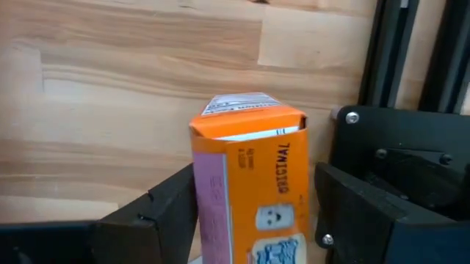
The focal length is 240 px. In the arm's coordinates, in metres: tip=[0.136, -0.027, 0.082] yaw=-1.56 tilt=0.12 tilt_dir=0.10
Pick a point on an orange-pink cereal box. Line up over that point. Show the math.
Orange-pink cereal box: at (251, 184)
Where the gripper would land: (262, 172)
Offset right in the image ≈ -0.007 m
Offset up in the image ≈ 0.009 m, ignoring height (the point only appears below the landing spot because of the viewpoint)
Image right, in the arm's axes = (cos(yaw), sin(yaw)) = (cos(-1.56), sin(-1.56)) = (0.011, -1.000)
Image up, in the arm's axes = (-sin(yaw), cos(yaw)) = (1.000, 0.011)
Move = offset right × image right + offset up × image up = -0.007 × (0.011, -1.000) + 0.009 × (1.000, 0.011) = (0.009, 0.007) m
Goal = tip + move = (0.136, -0.027) + (0.009, 0.007) = (0.145, -0.020) m
Length of the move = √(0.009² + 0.007²) = 0.011 m
Lined up before the move (within 0.02 m)? 0.011 < 0.02, so yes
